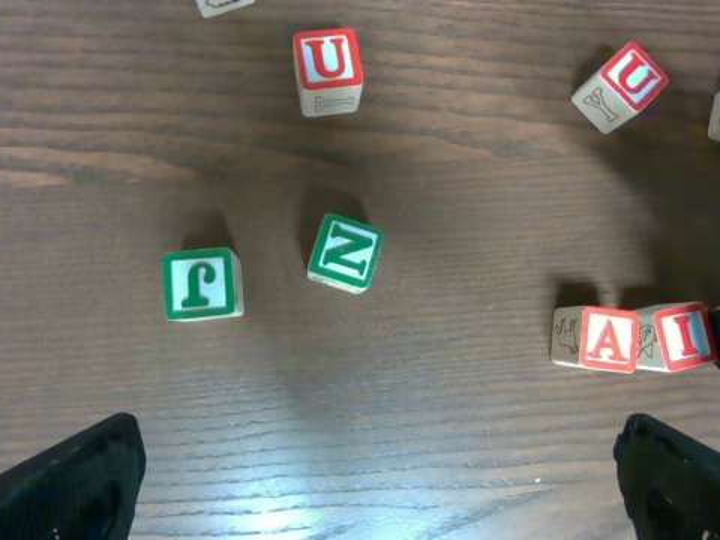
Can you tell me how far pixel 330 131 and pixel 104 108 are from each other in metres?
0.116

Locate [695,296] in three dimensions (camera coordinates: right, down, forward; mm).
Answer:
(193, 15, 272)

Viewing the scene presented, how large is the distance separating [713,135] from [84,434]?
0.344 metres

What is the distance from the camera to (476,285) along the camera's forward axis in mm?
260

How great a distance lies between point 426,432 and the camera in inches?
9.79

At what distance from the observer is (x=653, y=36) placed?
0.290 metres

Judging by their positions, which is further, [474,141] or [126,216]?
[474,141]

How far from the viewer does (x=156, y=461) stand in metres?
0.235

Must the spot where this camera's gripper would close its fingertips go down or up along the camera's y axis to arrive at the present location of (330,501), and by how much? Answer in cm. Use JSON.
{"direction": "down", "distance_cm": 8.1}

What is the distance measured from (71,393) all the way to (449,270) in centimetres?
19.6

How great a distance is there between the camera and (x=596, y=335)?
0.232 m

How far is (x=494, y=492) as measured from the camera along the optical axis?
248 mm

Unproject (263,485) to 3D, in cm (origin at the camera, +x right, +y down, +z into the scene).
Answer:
(-4.7, 10.5, 23.8)

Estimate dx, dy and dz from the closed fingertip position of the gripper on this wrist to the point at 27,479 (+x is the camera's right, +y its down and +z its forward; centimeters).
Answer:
(-4.9, -0.5, -2.6)

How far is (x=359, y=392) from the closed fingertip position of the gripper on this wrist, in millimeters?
155

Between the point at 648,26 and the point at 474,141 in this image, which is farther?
the point at 648,26

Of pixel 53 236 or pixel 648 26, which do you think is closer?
pixel 53 236

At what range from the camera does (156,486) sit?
0.765 feet

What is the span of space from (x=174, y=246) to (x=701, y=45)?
0.334 meters

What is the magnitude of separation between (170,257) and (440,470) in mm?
167

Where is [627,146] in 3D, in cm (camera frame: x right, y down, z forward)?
(15.7, -7.3, 27.9)

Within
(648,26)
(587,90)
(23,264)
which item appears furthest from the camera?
(648,26)

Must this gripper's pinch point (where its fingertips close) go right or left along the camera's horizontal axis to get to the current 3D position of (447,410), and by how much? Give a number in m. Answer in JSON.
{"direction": "right", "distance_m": 0.043}

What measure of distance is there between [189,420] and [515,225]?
196 mm

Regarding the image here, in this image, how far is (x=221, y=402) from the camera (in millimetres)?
241

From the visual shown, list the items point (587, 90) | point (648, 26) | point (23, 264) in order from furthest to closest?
point (648, 26) → point (587, 90) → point (23, 264)

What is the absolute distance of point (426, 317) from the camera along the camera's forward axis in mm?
256
